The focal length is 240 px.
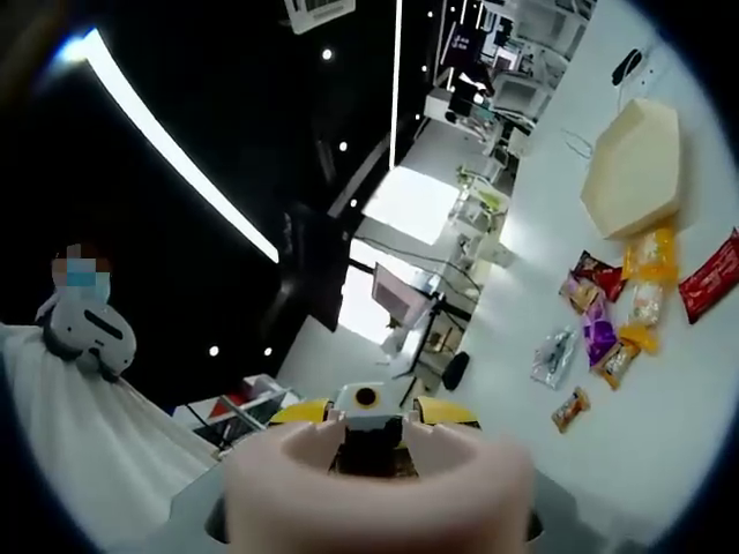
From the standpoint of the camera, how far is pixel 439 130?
512.7 cm

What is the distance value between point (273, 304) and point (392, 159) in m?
3.998

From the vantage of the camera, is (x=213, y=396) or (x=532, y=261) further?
(x=213, y=396)

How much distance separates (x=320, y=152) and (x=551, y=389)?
12.716ft

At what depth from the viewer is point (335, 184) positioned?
4089mm

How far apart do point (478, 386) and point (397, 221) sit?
4838 millimetres

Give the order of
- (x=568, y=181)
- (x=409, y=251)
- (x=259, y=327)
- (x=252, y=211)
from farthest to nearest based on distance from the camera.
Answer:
(x=409, y=251)
(x=259, y=327)
(x=252, y=211)
(x=568, y=181)

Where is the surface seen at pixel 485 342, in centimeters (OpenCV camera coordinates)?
(24.4, 12.3, 48.7)

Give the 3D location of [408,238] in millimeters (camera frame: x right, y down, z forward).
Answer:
(690, -975, 4886)

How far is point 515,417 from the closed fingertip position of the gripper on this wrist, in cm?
23.9

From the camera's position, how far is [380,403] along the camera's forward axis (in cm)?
25.2

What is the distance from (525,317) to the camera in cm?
35.7

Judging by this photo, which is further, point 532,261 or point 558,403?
point 532,261

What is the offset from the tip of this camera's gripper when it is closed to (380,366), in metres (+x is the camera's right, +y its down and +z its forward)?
(0.096, 1.357, 4.003)

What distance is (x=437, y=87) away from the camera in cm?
444.7

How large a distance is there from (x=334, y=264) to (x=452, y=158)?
5479 mm

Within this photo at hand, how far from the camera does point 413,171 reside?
509.2 cm

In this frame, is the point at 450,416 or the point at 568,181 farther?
the point at 568,181

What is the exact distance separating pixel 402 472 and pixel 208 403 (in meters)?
3.422

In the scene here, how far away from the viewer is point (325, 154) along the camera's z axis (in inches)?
133.25

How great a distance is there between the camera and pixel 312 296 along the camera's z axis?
1047 millimetres

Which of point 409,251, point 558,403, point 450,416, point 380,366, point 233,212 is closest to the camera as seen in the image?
point 450,416

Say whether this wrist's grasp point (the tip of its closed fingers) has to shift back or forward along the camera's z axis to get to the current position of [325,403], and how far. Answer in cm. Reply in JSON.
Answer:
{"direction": "back", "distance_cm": 2.8}

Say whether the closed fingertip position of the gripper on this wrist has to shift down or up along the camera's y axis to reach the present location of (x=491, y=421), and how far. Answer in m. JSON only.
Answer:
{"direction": "down", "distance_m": 0.148}

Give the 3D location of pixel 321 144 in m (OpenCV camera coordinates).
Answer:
(-0.797, -2.138, 3.189)

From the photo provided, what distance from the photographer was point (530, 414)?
0.716 feet

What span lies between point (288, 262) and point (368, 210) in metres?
4.398
